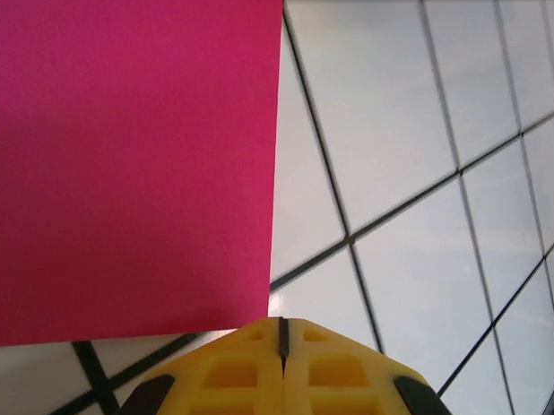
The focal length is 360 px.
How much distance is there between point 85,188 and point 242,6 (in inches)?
2.97

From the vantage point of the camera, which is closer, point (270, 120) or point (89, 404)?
point (89, 404)

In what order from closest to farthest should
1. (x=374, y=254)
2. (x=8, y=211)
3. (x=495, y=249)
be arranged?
(x=8, y=211) < (x=374, y=254) < (x=495, y=249)

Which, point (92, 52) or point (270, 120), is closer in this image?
point (92, 52)

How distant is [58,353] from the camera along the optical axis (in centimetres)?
8.6

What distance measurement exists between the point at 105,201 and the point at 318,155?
0.261 ft

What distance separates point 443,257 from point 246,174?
130mm

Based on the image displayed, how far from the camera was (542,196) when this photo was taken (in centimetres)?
27.9

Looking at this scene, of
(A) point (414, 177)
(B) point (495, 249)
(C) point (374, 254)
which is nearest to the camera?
(C) point (374, 254)

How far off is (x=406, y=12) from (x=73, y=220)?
0.18 m

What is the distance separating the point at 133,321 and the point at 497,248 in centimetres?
22.4

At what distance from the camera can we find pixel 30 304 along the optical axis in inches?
3.25

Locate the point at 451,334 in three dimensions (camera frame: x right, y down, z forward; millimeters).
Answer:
(94, 69, 190)

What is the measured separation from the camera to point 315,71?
14.1 centimetres

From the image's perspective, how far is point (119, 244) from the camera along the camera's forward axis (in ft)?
0.30

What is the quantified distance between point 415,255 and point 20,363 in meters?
0.16

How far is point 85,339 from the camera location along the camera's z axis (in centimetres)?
8.8

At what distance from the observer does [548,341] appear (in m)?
0.27

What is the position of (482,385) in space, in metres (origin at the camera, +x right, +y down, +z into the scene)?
(0.122, 0.106, 0.208)

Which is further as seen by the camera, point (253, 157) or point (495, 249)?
point (495, 249)

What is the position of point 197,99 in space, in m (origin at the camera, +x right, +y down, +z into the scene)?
(-0.024, -0.032, 0.106)

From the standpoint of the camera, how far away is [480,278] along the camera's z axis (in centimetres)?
21.2

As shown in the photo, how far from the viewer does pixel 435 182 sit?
187mm
